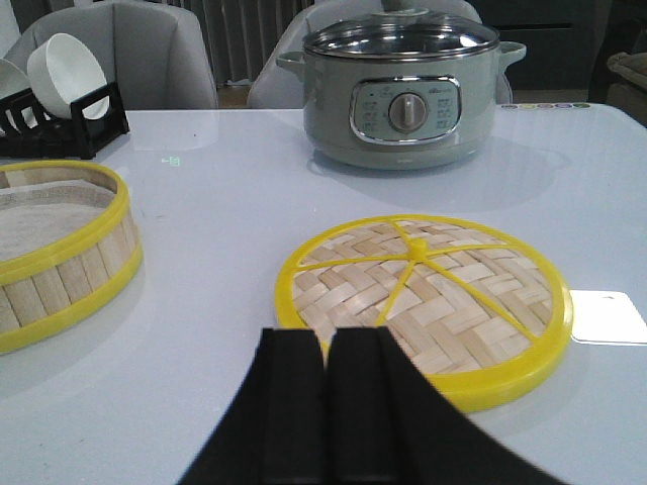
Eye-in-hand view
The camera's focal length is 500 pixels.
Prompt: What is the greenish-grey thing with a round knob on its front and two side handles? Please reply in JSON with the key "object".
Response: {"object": "electric cooking pot"}

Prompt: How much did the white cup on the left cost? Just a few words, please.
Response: Can't tell from the photo.

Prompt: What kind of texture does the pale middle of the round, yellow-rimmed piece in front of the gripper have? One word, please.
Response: Woven

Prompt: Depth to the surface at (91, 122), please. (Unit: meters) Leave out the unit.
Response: 0.698

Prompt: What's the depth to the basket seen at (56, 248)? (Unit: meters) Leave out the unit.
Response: 0.359

